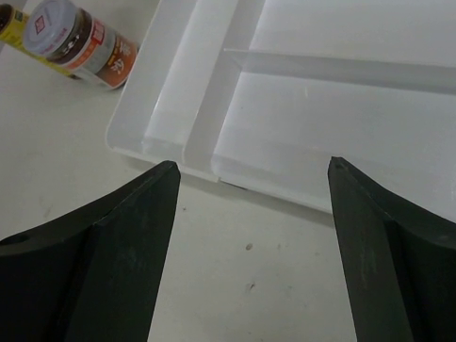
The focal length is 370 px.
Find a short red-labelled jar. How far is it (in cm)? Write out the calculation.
Location: (63, 35)
Edges: (67, 69), (93, 17)
Apparent size = sqrt((93 - 67)^2 + (69 - 17)^2) = 58 px
True size ≈ 5.6 cm
Depth = focal length * true size / apparent size = 370 * 5.6 / 58 = 35.7 cm
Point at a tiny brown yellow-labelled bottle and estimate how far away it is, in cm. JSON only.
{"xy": [5, 22], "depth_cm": 36.5}
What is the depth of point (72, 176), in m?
0.396
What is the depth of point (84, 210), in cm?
9.4
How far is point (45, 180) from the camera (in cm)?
41.6
